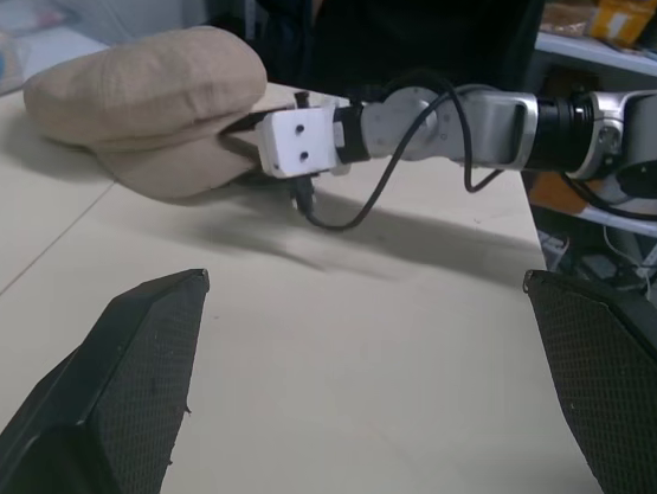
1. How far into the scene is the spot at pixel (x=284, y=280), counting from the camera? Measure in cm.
36.9 centimetres
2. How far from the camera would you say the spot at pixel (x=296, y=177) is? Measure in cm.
37.3 centimetres
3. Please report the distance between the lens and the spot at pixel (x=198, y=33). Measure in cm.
46.2 centimetres
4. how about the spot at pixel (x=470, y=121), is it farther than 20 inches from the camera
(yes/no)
no
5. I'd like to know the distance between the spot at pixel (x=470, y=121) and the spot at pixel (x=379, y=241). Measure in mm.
130 millimetres
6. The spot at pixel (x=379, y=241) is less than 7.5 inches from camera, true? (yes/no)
no
